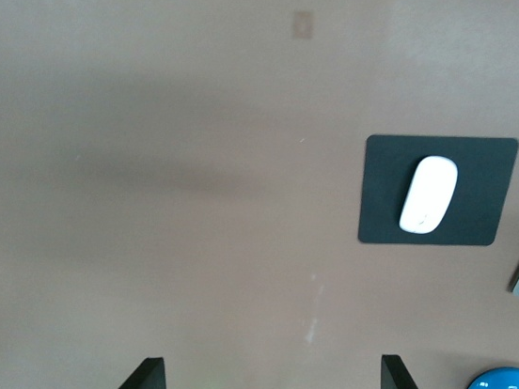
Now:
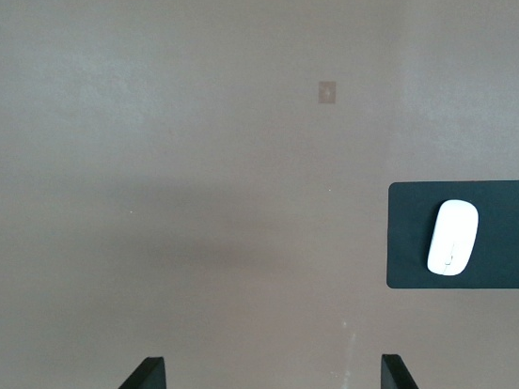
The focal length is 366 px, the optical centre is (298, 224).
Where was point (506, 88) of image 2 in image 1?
[505, 32]
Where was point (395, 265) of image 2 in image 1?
[367, 220]
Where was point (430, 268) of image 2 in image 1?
[402, 226]
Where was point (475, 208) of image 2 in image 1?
[455, 165]
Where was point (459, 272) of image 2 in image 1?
[431, 230]
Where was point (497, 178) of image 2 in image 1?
[481, 135]
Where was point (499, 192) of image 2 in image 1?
[481, 149]
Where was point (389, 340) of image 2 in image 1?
[357, 291]
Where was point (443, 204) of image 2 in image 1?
[422, 160]
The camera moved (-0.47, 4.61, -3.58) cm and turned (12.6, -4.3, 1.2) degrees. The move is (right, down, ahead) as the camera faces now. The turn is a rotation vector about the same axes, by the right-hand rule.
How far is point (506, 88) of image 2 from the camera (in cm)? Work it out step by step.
In image 1: (505, 32)
Lens distortion: small
With the camera's turn undone = (505, 32) rotated by (-12.6, 4.3, -1.2) degrees = (520, 115)
Disparity in y = 115 - 88 = 27 px
Pixels from centre = 115 - 224 = -109 px
Depth = (focal length * move down - pixels from centre * move ahead) / disparity = (366 * 4.61 - (-109) * (-3.58)) / 27 = (1687.26 - 390.22) / 27 = 1297.04 / 27 = 48.0 cm
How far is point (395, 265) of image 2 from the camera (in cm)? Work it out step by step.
In image 1: (367, 220)
Lens distortion: small
With the camera's turn undone = (367, 220) rotated by (-12.6, 4.3, -1.2) degrees = (399, 300)
Disparity in y = 300 - 265 = 35 px
Pixels from centre = 300 - 224 = 76 px
Depth = (focal length * move down - pixels from centre * move ahead) / disparity = (366 * 4.61 - 76 * (-3.58)) / 35 = (1687.26 - (-272.08)) / 35 = 1959.34 / 35 = 56.0 cm
